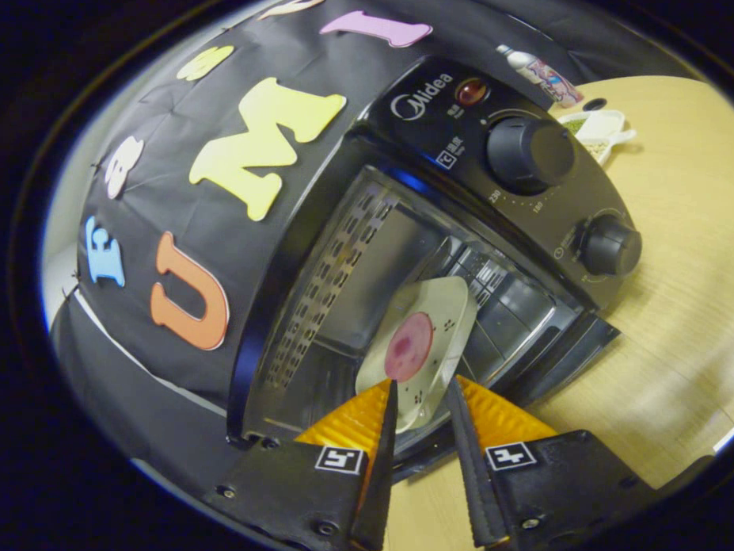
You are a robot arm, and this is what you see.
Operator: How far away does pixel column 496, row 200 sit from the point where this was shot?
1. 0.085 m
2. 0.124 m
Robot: 1
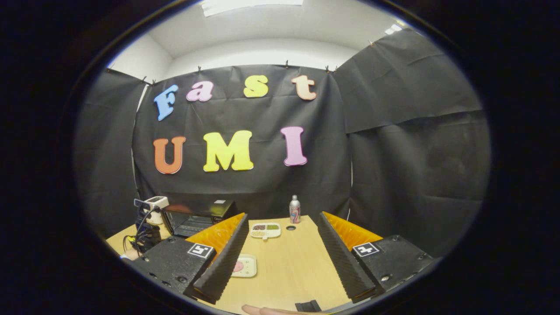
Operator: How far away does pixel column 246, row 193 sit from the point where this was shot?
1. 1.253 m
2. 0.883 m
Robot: 2
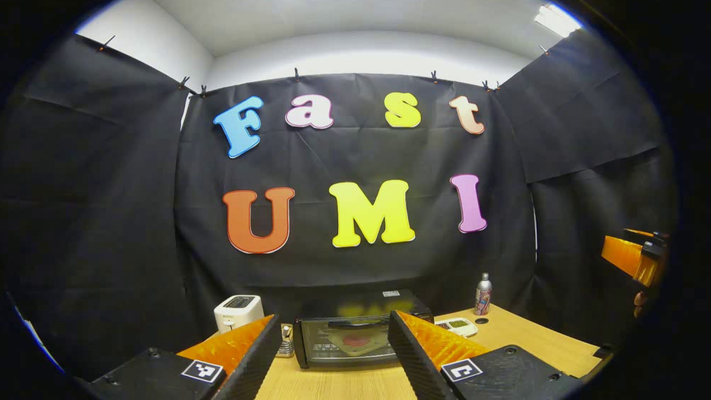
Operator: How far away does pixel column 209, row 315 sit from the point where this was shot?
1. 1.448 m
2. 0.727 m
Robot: 2
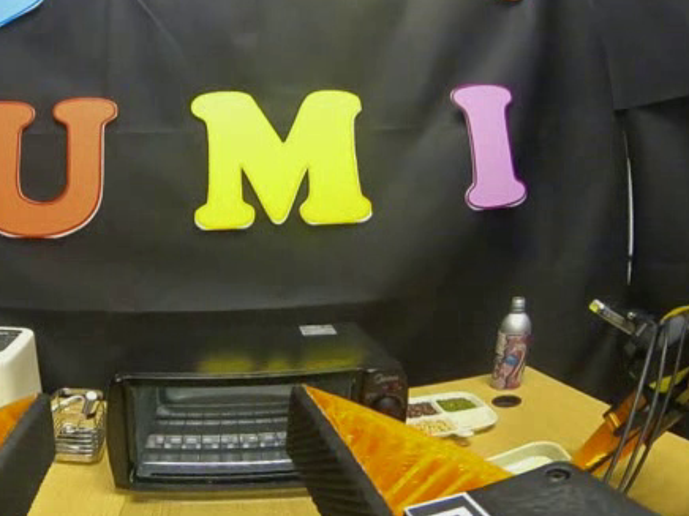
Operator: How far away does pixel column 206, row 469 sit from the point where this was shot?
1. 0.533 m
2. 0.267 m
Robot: 1
